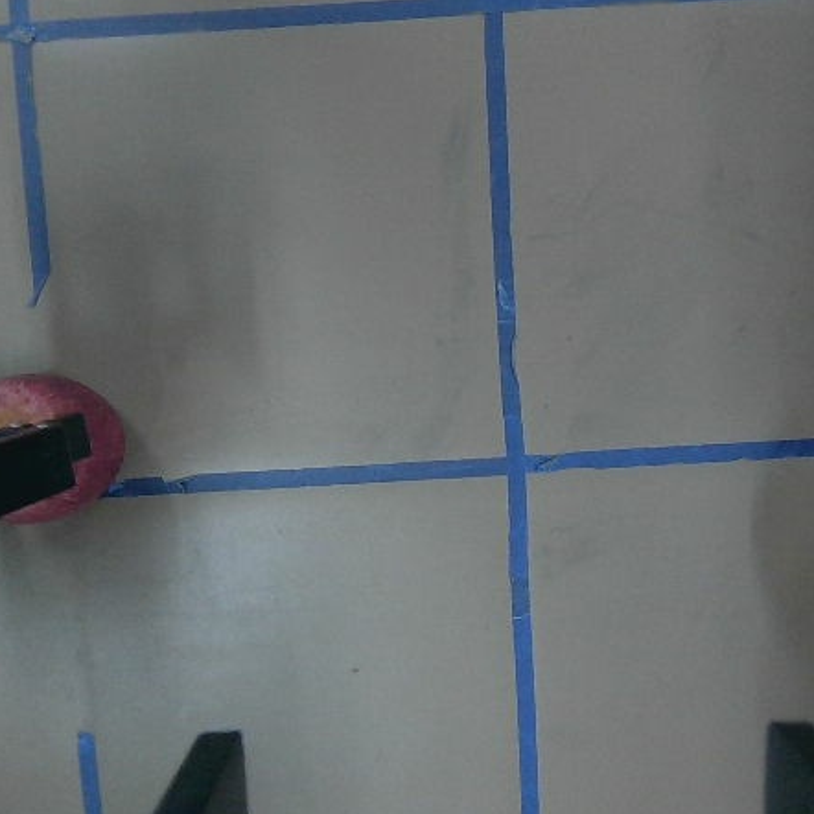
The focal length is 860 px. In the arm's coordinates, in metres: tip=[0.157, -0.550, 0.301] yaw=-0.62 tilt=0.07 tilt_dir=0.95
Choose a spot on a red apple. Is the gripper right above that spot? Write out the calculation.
Red apple: at (21, 400)
Going straight down, the gripper lands at: (461, 522)
Error right in the image ≈ -0.210 m
Error up in the image ≈ 0.071 m
Image right, in the arm's axes = (cos(yaw), sin(yaw)) = (cos(-0.62), sin(-0.62)) = (0.814, -0.581)
Image up, in the arm's axes = (-sin(yaw), cos(yaw)) = (0.581, 0.814)
Move = error right · image right + error up · image up = -0.210 · (0.814, -0.581) + 0.071 · (0.581, 0.814) = (-0.130, 0.180) m
Target = tip + move = (0.157, -0.550) + (-0.130, 0.180) = (0.027, -0.370) m
Length of the move = √((-0.130)² + 0.180²) = 0.222 m
Lined up (within 0.02 m)? 0.222 ≥ 0.02, so no
